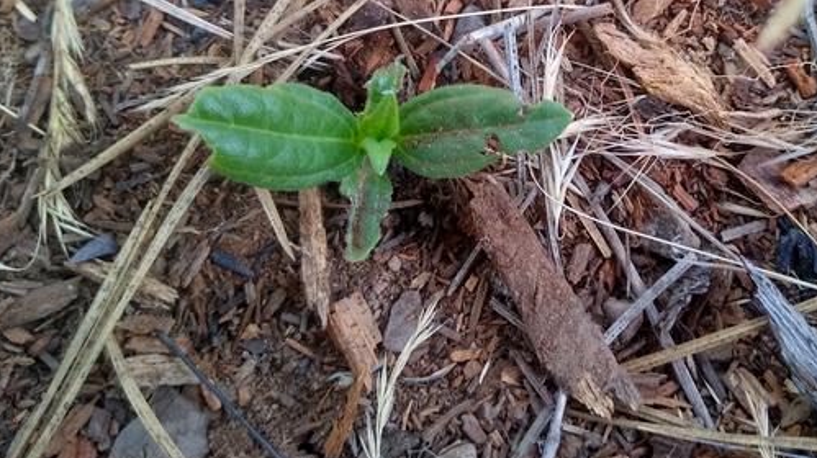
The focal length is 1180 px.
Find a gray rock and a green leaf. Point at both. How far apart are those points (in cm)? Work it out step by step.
Gray rock: at (146, 450), depth ≈ 22.0 cm
Green leaf: at (275, 134), depth ≈ 21.9 cm
Difference across the image ≈ 6.4 cm
Depth difference = 22.0 − 21.9 = 0.1 cm
Distance = √(difference across the image² + depth difference²) = √(6.4² + 0.1²) = 6.4 cm
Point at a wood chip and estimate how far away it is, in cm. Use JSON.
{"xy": [547, 303], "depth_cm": 22.6}
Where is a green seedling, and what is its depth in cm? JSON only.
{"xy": [365, 139], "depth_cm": 22.8}
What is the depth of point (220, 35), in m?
0.25
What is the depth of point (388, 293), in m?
0.23
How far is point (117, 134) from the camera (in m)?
0.24
